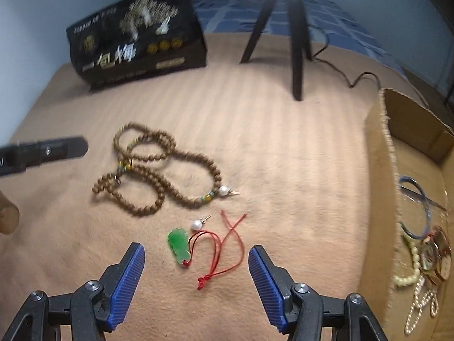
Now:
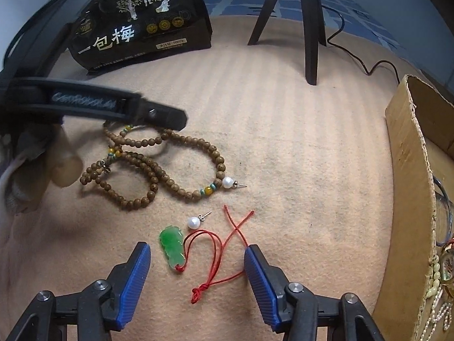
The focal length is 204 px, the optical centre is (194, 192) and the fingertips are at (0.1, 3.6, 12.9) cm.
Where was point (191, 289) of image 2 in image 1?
[195, 280]
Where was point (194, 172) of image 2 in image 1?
[195, 183]
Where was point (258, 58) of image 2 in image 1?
[249, 77]
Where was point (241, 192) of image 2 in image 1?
[235, 199]
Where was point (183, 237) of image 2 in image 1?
[188, 237]
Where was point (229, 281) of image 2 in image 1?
[227, 272]
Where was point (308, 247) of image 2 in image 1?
[293, 243]
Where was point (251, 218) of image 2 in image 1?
[244, 220]
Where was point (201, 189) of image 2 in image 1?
[202, 197]
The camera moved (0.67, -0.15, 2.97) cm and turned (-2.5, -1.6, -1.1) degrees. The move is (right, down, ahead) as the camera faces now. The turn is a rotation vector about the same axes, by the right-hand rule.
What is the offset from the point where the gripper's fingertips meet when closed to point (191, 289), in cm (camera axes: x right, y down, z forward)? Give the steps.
Match in image 1: (195, 280)
Lens distortion: small
With the camera's turn undone = (195, 280) rotated by (2.5, 1.6, 1.1) degrees = (199, 270)
Shift in y = 270 - 289 = -19 px
Pixels from centre = 270 - 192 = 78 px
Depth = (focal length · move down - pixels from centre · move ahead) / shift = (204 · (-0.15) - 78 · 2.97) / (-19) = (-30.6 - 231.66) / (-19) = -262.26 / (-19) = 13.8 cm
Right of the camera ≈ -0.2 cm
Down from the camera ≈ 7.1 cm
From the fingertips = (right, down, depth) - fingertips = (-0.2, 7.1, 13.8) - (0.1, 3.6, 12.9) = (-0.3, 3.5, 0.9) cm
Would closing now pinch that exact spot? no
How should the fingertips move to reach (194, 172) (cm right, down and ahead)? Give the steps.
Match in image 1: (195, 183)
Lens distortion: small
With the camera's turn undone = (195, 183) rotated by (2.5, 1.6, 1.1) degrees = (201, 174)
Shift in x = 201 - 194 = 7 px, too small to triangulate
Estimated depth ≈ 16.4 cm
Right of the camera = (x - centre x) · depth / focal length = (194 - 194) · 16.4 / 204 = 0.0 cm
Down from the camera = (y - centre y) · depth / focal length = (172 - 192) · 16.4 / 204 = -1.6 cm
From the fingertips = (right, down, depth) - fingertips = (0.0, -1.6, 16.4) - (0.1, 3.6, 12.9) = (-0.1, -5.2, 3.5) cm
Would closing now pinch that exact spot? no
